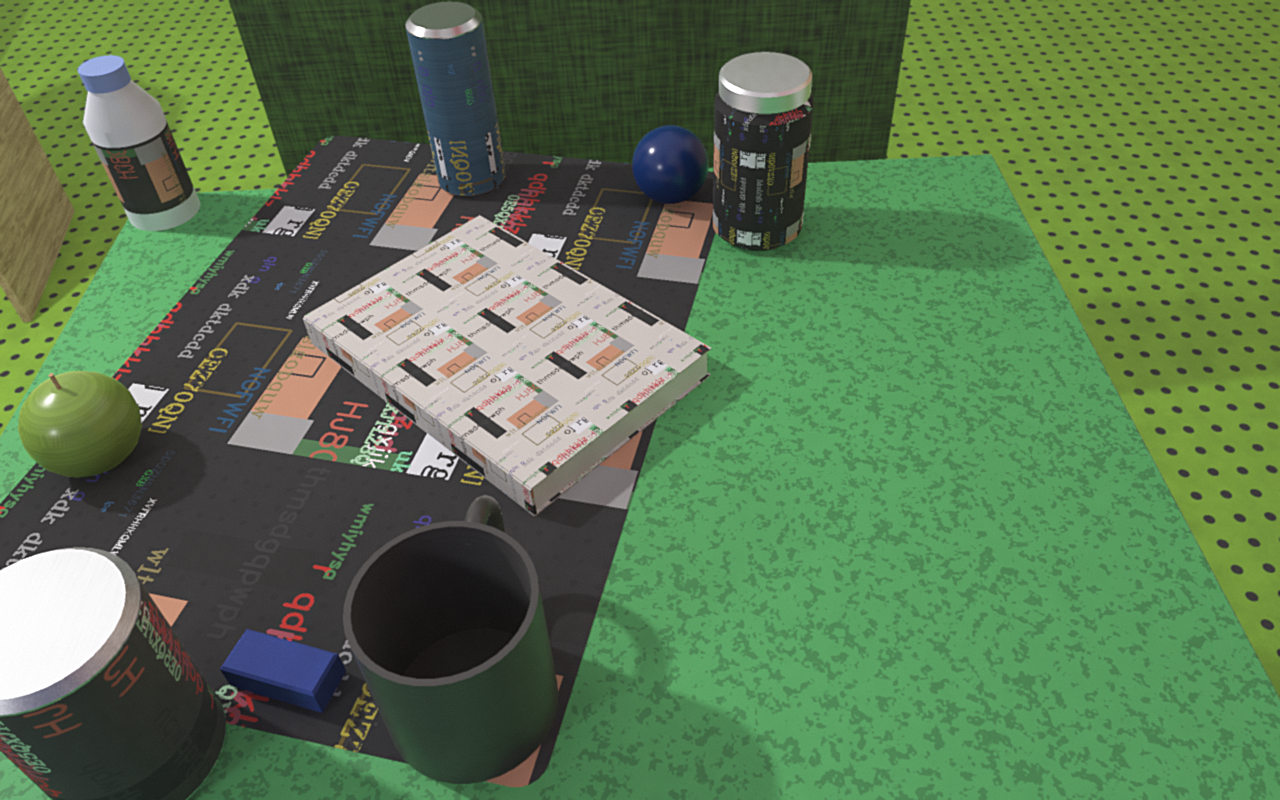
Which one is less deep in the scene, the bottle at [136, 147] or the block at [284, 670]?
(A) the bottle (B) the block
B
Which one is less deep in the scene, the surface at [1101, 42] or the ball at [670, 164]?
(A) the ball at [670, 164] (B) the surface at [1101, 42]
A
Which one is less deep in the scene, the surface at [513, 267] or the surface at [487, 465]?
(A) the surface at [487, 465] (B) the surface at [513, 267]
A
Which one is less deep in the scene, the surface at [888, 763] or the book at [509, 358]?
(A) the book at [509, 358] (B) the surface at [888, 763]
B
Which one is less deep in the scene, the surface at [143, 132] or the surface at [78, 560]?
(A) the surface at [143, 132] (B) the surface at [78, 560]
B
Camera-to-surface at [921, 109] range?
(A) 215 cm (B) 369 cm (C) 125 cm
A
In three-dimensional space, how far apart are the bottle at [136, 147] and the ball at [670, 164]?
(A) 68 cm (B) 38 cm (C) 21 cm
B
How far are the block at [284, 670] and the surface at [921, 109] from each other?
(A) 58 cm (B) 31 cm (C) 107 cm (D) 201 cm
D
